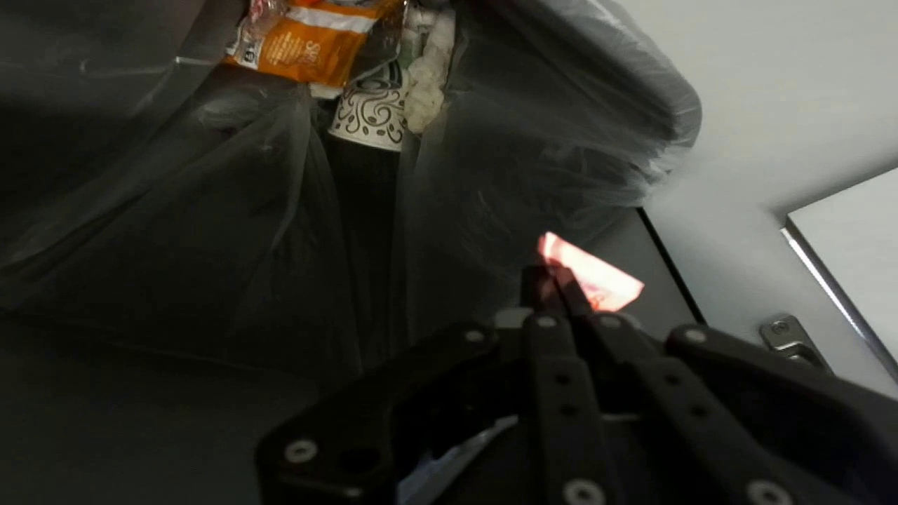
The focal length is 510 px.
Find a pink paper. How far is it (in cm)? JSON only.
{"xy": [605, 276], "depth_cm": 16.6}
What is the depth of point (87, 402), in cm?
39.1
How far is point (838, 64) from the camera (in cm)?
32.6
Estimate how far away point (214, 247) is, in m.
0.42
